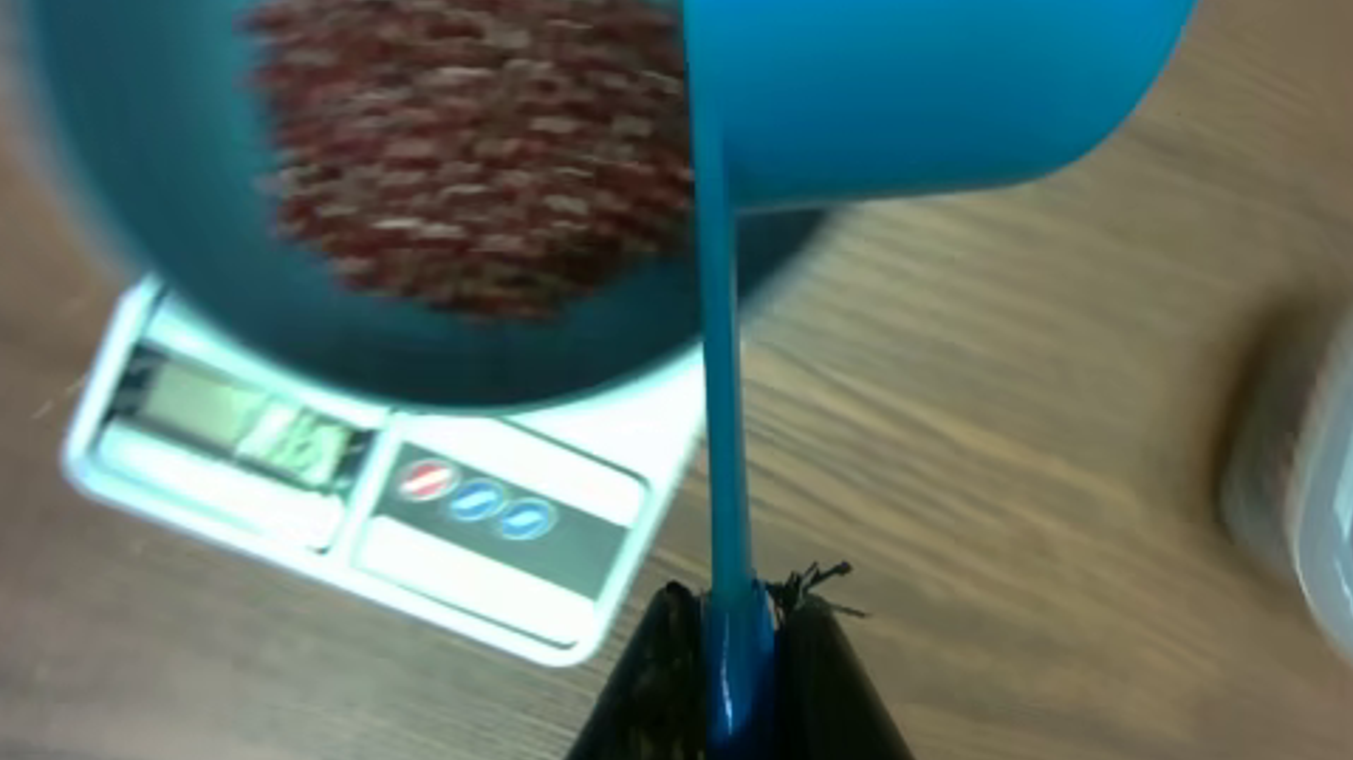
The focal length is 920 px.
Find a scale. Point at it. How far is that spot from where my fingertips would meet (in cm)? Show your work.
Where the fingertips would meet: at (764, 640), depth: about 9.5 cm
Scale: at (475, 521), depth: about 25.3 cm
Forward = object depth - fingertip depth = 25.3 - 9.5 = 15.8 cm
Right of the fingertips: about -8.0 cm
Down from the fingertips: about 2.5 cm
Distance = sqrt(forward^2 + right^2 + down^2) = sqrt(15.8^2 + (-8.0)^2 + 2.5^2) = 17.9 cm
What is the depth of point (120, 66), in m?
0.18
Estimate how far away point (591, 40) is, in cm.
22.8
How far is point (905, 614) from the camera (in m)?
0.29
